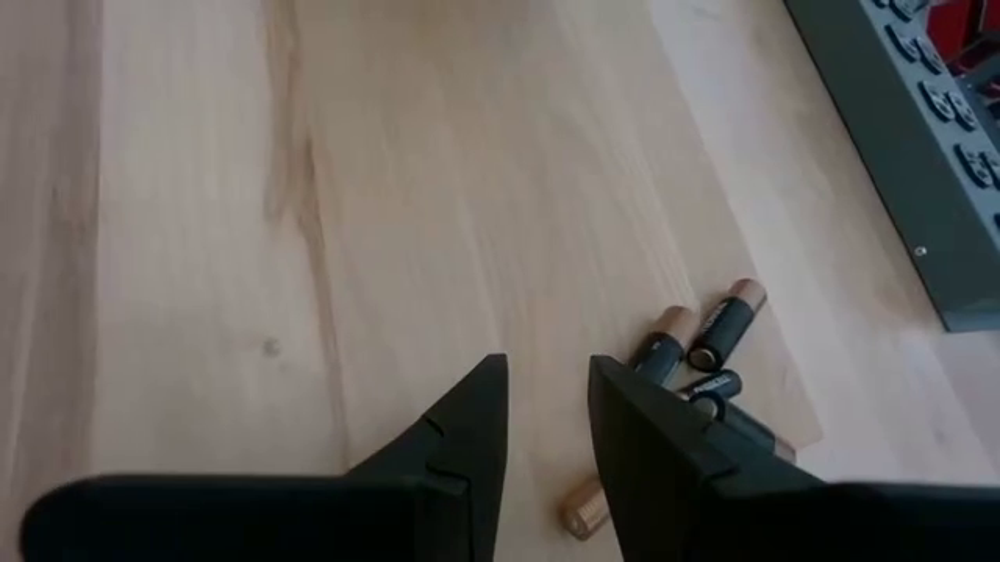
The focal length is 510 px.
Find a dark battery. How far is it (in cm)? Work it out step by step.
Position in the image: (730, 319)
Opposite edges: (709, 314), (740, 335)
Apparent size = √((740 − 709)² + (335 − 314)²) = 37 px
True size ≈ 1.3 cm
Distance from the camera = focal length × true size / apparent size = 510 × 1.3 / 37 = 17.9 cm
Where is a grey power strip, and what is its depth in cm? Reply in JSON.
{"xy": [922, 139], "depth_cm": 31.2}
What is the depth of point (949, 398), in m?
0.271
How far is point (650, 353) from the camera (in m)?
0.158
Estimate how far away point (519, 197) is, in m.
0.171
